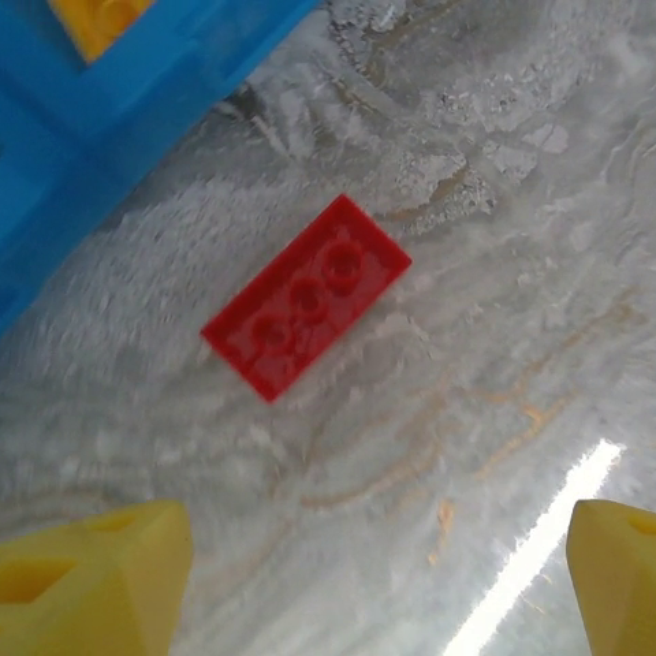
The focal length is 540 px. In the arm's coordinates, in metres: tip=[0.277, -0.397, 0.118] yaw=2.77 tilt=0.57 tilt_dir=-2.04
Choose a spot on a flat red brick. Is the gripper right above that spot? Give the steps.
Flat red brick: pixel (306, 295)
Going straight down, the gripper lands at: (363, 461)
Gap right in the picture ≈ -0.018 m
Gap up in the picture ≈ 0.055 m
Picture right, in the arm's axes = (cos(yaw), sin(yaw)) = (cos(2.77), sin(2.77)) = (-0.932, 0.363)
Picture up, in the arm's axes = (-sin(yaw), cos(yaw)) = (-0.363, -0.932)
Move = gap right × picture right + gap up × picture up = -0.018 × (-0.932, 0.363) + 0.055 × (-0.363, -0.932) = (-0.003, -0.058) m
New position = tip + move = (0.277, -0.397) + (-0.003, -0.058) = (0.274, -0.455) m
Length of the move = √((-0.003)² + (-0.058)²) = 0.058 m
Lined up (within 0.02 m)? 0.058 ≥ 0.02, so no
